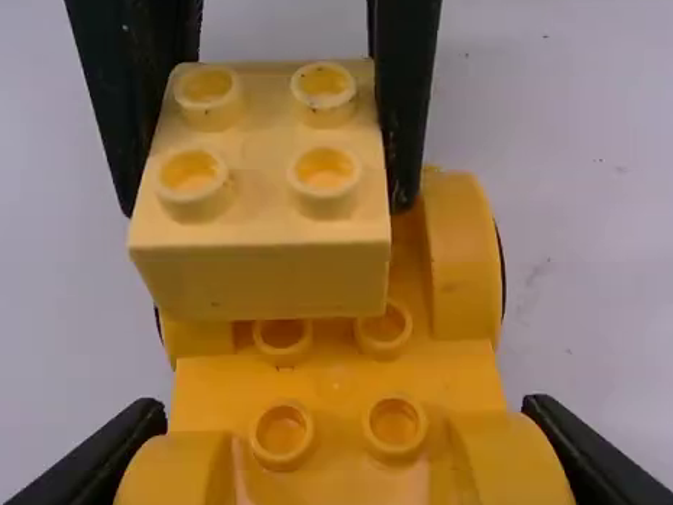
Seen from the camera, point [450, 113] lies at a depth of 15.9 centimetres.
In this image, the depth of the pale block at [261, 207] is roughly 7.3 centimetres.
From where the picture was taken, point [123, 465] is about 7.6 centimetres away.
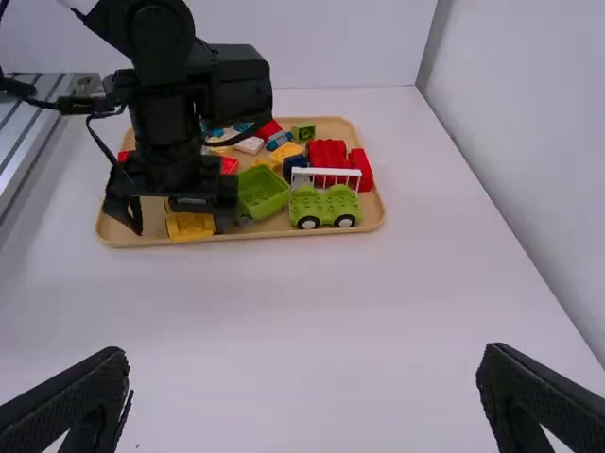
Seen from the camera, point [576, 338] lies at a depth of 41.0 centimetres.
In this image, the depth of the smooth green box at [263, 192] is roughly 49.9 centimetres.
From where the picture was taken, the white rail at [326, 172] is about 50.9 centimetres away.
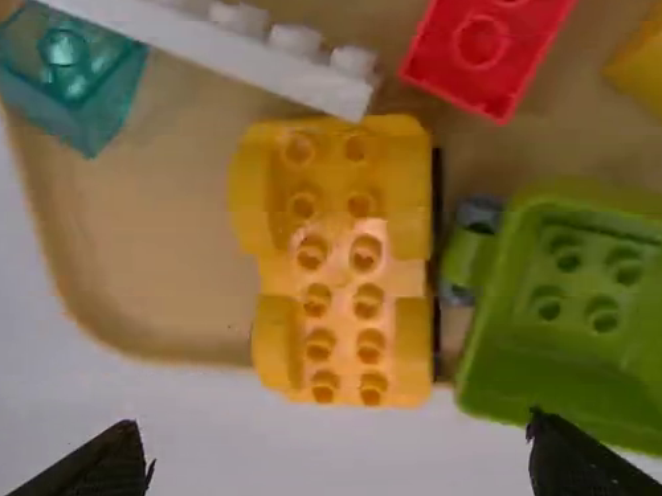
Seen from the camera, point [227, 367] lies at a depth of 20.0 centimetres.
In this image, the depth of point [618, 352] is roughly 14.3 centimetres.
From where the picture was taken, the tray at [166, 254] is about 19.1 centimetres away.
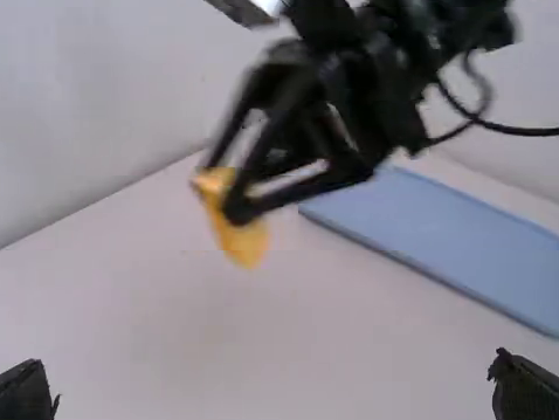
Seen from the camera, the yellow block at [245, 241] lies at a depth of 24.6 centimetres.
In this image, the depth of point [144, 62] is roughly 56.0 centimetres.
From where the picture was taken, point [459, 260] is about 63.6 centimetres away.
